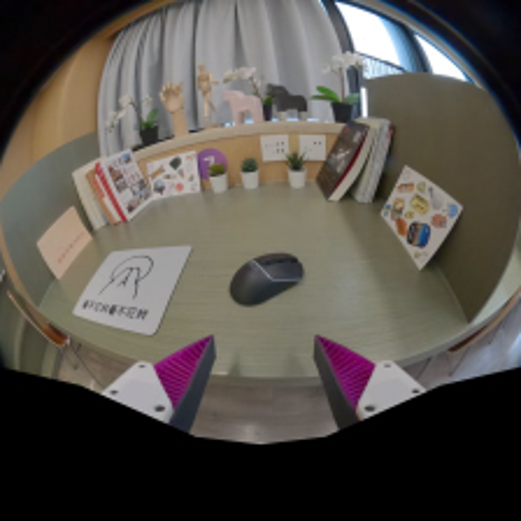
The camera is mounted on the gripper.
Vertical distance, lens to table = 197 millimetres.
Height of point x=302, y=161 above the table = 65 millimetres.
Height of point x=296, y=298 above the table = 0 millimetres.
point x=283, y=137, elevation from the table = 139 millimetres.
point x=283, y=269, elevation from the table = 21 millimetres.
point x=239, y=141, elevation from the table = 138 millimetres.
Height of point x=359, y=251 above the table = 0 millimetres.
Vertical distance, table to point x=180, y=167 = 90 millimetres.
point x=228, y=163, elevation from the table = 73 millimetres.
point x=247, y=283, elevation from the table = 19 millimetres.
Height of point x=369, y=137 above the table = 163 millimetres.
